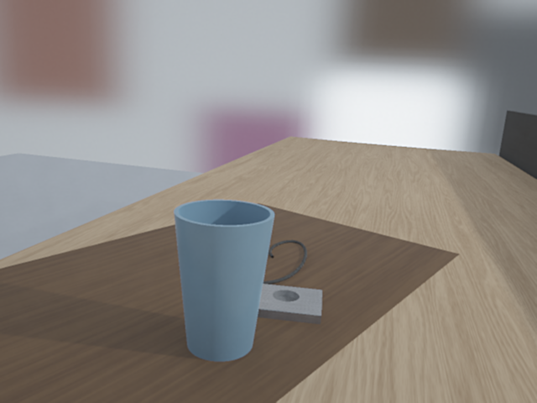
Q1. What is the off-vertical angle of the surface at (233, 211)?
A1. 6 degrees

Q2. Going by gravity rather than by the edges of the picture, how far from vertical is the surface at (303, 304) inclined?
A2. 90 degrees

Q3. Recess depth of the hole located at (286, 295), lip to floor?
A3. 0.7 cm

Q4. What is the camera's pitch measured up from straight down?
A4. 76 degrees

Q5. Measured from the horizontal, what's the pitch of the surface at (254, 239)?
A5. 84 degrees

